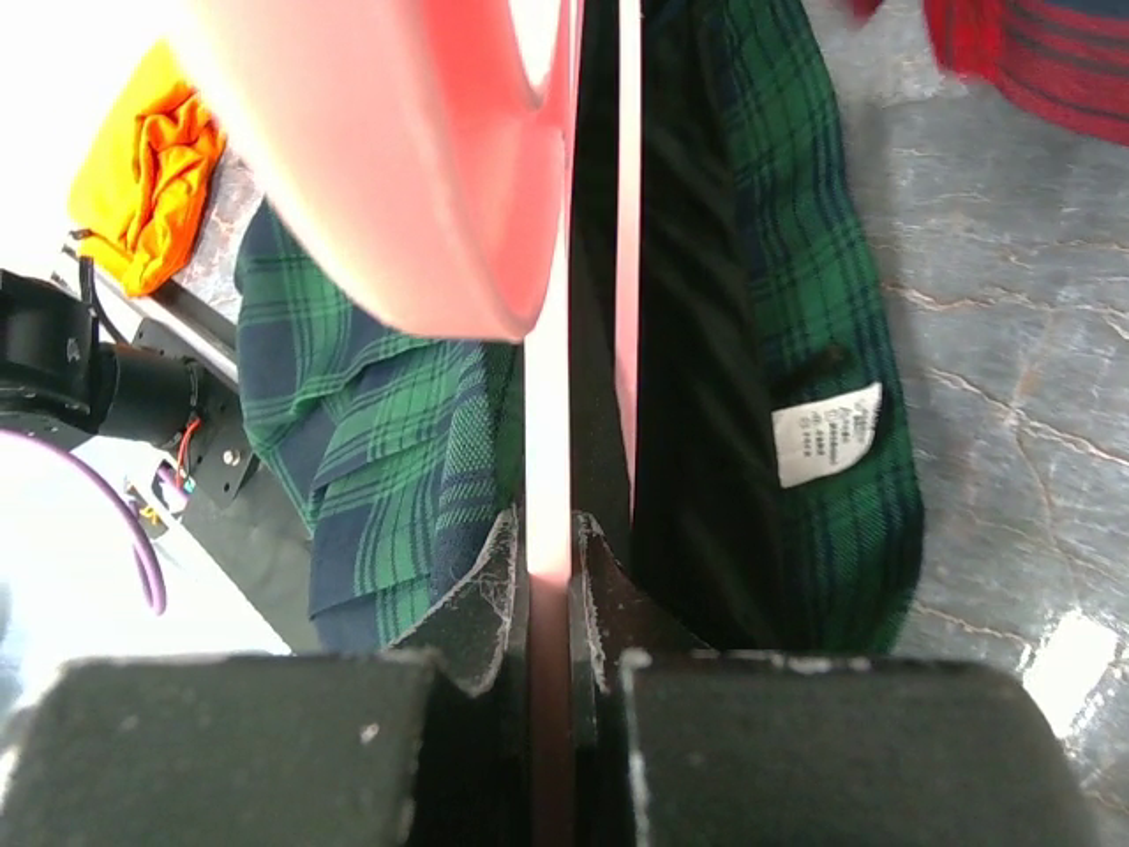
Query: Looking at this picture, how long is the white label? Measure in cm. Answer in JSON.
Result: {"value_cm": 3.6}
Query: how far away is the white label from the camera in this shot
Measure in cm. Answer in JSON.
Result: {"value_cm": 23.8}
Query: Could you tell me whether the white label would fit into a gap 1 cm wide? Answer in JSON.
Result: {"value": false}
